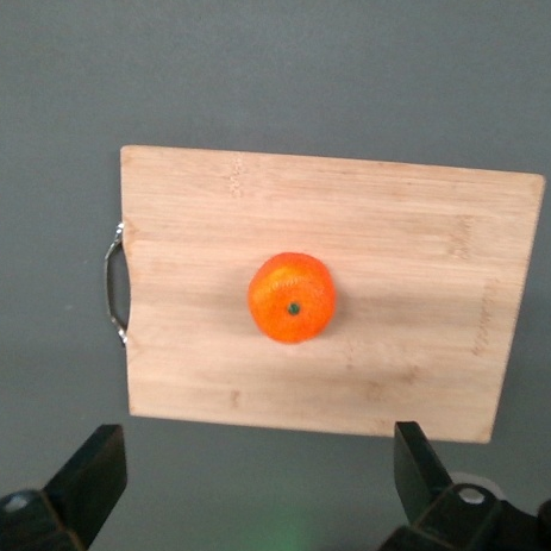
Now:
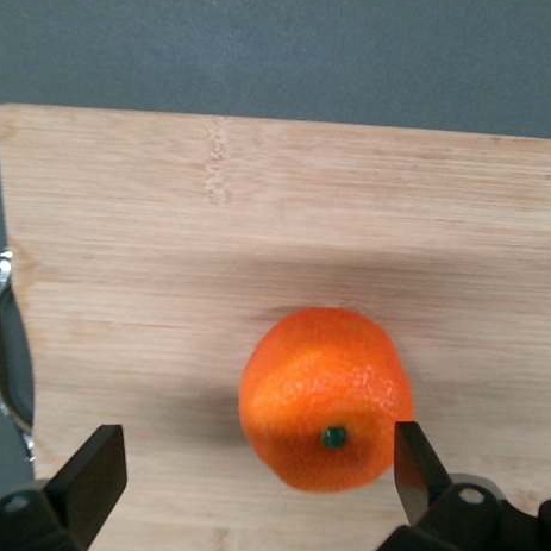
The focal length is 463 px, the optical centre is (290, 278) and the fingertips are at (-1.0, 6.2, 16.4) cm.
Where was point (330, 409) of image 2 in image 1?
[291, 294]
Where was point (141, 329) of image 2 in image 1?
[192, 267]
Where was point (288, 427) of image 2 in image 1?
[271, 303]
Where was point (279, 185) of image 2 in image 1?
[268, 187]
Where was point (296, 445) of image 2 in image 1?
[275, 312]
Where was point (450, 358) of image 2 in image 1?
[363, 284]
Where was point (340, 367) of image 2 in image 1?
[296, 274]
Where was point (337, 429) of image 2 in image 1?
[295, 303]
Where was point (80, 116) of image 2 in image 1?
[165, 151]
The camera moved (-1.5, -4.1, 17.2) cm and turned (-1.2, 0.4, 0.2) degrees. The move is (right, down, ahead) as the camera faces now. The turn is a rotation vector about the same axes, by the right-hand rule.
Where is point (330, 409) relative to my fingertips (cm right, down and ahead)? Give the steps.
Match in image 1: (291, 294)
Lens distortion: small
Without the rotation = (291, 294) rotated by (1.2, -0.4, -0.2) degrees = (288, 284)
Parallax in y = 284 − 409 = -125 px
Pixels from centre = 284 − 278 = 6 px
Depth = (focal length × move down − pixels from centre × move ahead) ÷ parallax = (463 × (-4.1) − 6 × 17.2) ÷ (-125) = (-1898.3 − 103.2) ÷ (-125) = -2001.5 ÷ (-125) = 16.0 cm
Right of the camera = (x − centre x) × depth ÷ focal length = (330 − 290) × 16.0 ÷ 463 = 1.4 cm
Down from the camera = (y − centre y) × depth ÷ focal length = (409 − 278) × 16.0 ÷ 463 = 4.5 cm
From the fingertips = (right, down, depth) − fingertips = (1.4, 4.5, 16.0) − (-1.0, 6.2, 16.4) = (2.4, -1.7, -0.4) cm
Would closing now pinch that exact spot? maybe
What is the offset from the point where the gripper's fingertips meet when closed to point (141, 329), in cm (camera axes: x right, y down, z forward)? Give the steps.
Match in image 1: (192, 267)
Lens distortion: small
Without the rotation = (192, 267) rotated by (1.2, -0.4, -0.2) degrees = (188, 258)
Parallax in y = 258 − 329 = -71 px
Pixels from centre = 258 − 278 = -20 px
Depth = (focal length × move down − pixels from centre × move ahead) ÷ parallax = (463 × (-4.1) − (-20) × 17.2) ÷ (-71) = (-1898.3 − (-344)) ÷ (-71) = -1554.3 ÷ (-71) = 21.9 cm
Right of the camera = (x − centre x) × depth ÷ focal length = (141 − 290) × 21.9 ÷ 463 = -7.0 cm
Down from the camera = (y − centre y) × depth ÷ focal length = (329 − 278) × 21.9 ÷ 463 = 2.4 cm
From the fingertips = (right, down, depth) − fingertips = (-7.0, 2.4, 21.9) − (-1.0, 6.2, 16.4) = (-6.0, -3.8, 5.5) cm
Would closing now pinch that exact spot? no
